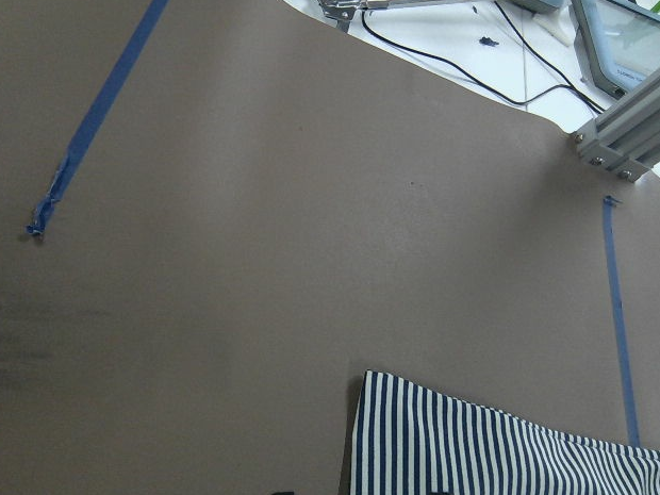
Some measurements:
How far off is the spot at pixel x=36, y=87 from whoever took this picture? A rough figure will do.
Roughly 29 cm.
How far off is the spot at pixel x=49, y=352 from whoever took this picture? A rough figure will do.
Roughly 24 cm.
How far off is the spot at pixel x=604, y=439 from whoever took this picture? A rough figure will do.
Roughly 33 cm.
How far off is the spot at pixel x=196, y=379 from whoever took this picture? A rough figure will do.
Roughly 25 cm.
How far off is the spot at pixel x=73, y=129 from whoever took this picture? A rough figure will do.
Roughly 29 cm.
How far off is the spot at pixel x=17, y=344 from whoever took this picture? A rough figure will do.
Roughly 23 cm.
